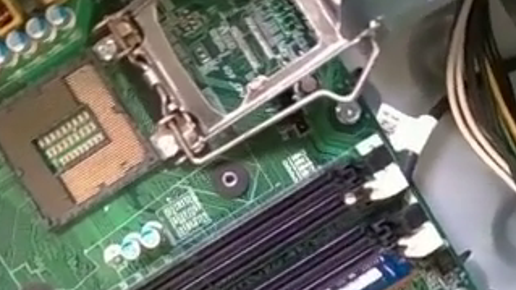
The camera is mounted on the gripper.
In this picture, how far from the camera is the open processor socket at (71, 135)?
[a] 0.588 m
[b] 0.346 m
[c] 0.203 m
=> [c]
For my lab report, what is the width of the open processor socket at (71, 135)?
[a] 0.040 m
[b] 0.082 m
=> [a]
